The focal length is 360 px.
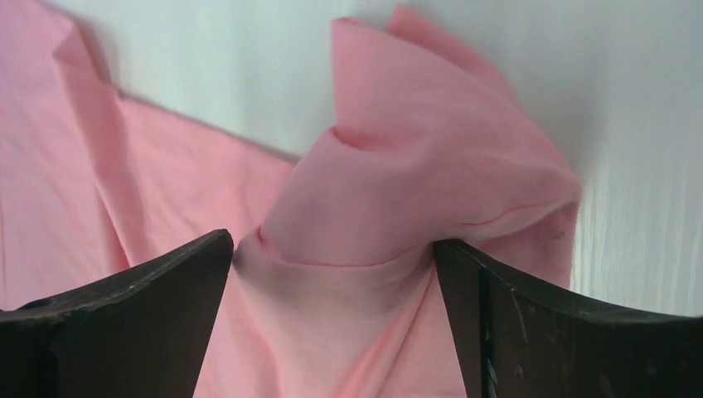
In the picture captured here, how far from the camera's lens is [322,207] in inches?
5.24

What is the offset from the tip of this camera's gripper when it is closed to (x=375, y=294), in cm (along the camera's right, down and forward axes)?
(1.6, 2.0, -1.2)

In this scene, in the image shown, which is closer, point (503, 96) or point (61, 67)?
point (503, 96)

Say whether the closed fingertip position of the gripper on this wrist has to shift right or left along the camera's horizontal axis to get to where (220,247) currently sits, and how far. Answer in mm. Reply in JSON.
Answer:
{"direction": "left", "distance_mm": 42}

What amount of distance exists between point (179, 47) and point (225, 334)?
163 millimetres

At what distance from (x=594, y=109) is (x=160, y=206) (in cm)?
21.9

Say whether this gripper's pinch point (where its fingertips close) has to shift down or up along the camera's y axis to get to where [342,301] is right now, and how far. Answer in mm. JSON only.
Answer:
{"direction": "down", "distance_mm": 22}

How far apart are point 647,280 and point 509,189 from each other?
0.061 metres

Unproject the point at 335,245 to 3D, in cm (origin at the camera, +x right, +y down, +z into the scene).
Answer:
(-0.5, 1.8, 13.2)

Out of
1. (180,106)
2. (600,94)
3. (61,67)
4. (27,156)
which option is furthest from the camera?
(27,156)

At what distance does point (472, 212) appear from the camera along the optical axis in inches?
4.96

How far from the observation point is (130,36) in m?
0.192

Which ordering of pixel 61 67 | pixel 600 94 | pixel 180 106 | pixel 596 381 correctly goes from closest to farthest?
1. pixel 596 381
2. pixel 600 94
3. pixel 180 106
4. pixel 61 67

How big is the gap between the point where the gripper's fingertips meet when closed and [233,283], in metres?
0.083

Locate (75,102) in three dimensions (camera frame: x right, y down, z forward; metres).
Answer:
(-0.170, -0.059, 0.220)

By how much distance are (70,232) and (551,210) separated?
0.302m

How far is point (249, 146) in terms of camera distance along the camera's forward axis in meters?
0.177

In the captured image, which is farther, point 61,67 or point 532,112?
point 61,67

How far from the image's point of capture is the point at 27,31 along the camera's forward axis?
0.729ft

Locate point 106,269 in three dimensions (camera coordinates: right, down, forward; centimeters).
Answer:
(-16.8, 5.0, 24.6)

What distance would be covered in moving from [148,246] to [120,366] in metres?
0.163

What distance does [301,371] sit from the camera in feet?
0.508

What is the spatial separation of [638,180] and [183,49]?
0.673 feet

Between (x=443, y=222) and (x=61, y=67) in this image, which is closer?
(x=443, y=222)

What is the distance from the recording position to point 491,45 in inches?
5.05

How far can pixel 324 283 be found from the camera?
0.135m

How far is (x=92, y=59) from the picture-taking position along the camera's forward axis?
0.206 meters
